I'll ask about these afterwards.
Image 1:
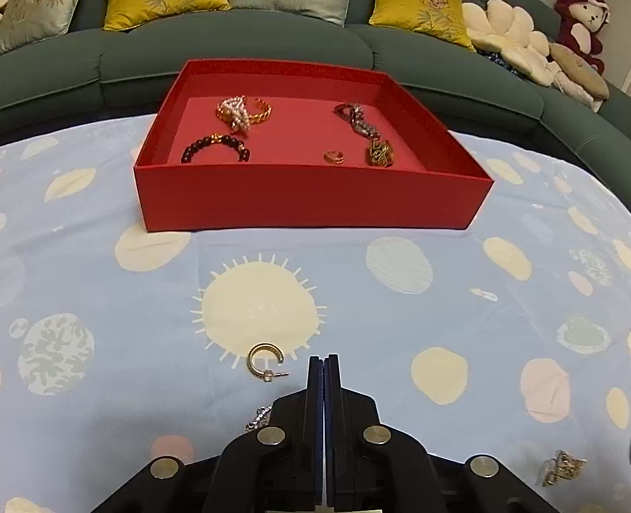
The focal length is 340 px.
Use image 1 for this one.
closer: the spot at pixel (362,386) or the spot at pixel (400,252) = spot at pixel (362,386)
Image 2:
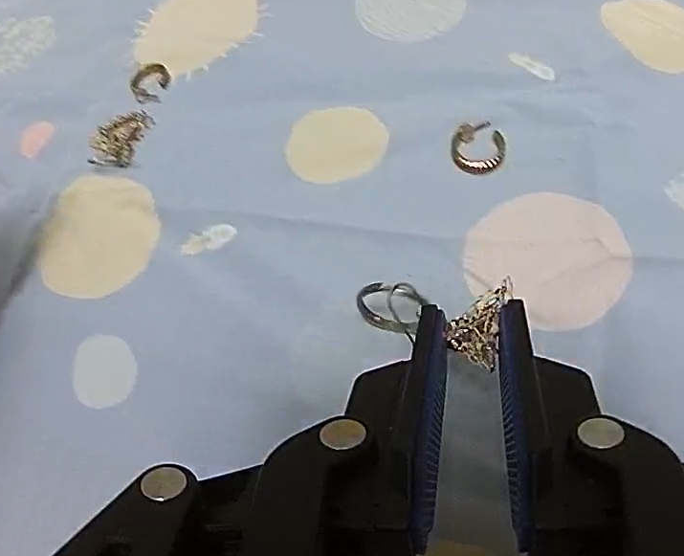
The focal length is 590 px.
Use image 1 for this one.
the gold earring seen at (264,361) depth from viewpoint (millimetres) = 157
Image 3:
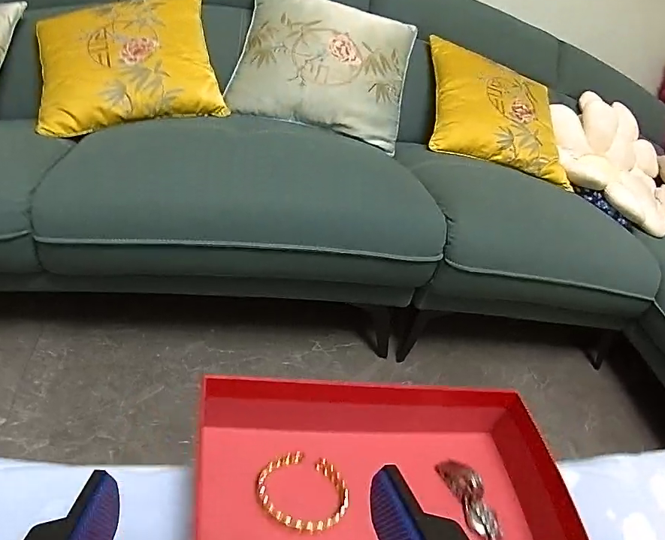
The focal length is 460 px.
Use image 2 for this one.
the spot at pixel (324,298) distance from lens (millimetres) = 169
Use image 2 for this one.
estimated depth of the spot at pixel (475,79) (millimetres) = 196
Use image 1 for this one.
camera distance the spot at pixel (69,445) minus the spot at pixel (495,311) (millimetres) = -95
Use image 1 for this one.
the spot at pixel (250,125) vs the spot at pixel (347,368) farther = spot at pixel (250,125)
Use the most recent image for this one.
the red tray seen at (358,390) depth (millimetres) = 302
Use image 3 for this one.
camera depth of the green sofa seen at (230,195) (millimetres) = 717
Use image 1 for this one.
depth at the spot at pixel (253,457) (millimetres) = 66
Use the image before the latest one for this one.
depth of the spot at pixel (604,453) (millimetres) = 75
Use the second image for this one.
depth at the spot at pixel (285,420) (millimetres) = 155
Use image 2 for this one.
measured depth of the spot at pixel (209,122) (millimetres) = 210
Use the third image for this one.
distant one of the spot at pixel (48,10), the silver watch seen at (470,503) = spot at pixel (48,10)
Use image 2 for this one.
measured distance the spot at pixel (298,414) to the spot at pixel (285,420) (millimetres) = 4
